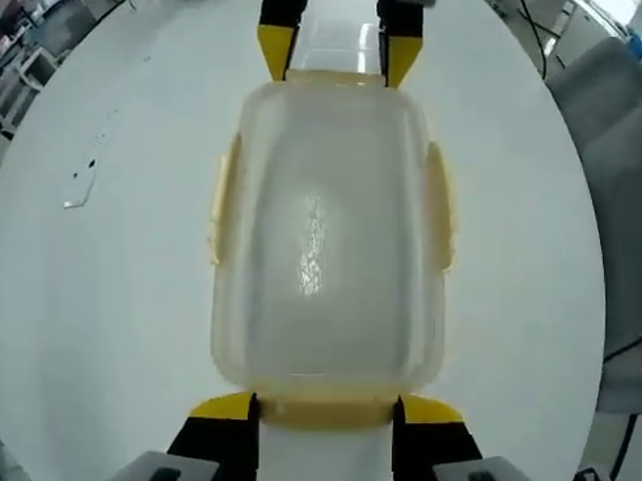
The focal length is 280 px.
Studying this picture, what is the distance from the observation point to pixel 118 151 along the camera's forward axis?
24.4 centimetres

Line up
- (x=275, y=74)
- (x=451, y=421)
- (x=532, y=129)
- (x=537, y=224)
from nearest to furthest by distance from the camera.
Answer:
(x=451, y=421) → (x=275, y=74) → (x=537, y=224) → (x=532, y=129)

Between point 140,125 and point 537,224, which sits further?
point 140,125

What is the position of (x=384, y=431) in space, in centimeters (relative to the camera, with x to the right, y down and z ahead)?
(4.3, 12.9, 15.2)

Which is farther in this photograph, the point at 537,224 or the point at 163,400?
the point at 537,224

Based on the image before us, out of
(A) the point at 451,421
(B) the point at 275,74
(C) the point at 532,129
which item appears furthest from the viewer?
(C) the point at 532,129

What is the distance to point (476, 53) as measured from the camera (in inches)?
10.50

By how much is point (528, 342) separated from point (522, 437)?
83mm

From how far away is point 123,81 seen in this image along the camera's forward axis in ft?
0.97

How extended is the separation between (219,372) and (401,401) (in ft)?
0.44

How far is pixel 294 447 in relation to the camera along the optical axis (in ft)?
0.50

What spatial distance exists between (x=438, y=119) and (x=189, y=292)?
260 mm

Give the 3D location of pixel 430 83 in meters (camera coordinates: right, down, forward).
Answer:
(0.113, -0.169, 0.243)

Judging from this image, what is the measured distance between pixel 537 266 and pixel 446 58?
0.26 m

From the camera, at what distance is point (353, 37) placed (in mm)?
275

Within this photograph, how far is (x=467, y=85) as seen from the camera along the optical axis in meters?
0.24

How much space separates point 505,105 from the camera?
23.4 centimetres

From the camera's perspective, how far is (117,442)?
150 mm

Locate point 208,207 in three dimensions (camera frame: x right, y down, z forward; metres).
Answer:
(-0.090, -0.028, 0.209)

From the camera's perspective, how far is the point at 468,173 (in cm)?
20.7

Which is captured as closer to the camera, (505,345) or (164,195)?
(505,345)

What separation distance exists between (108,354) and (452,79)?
44.2cm

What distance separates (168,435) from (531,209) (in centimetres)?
36.5
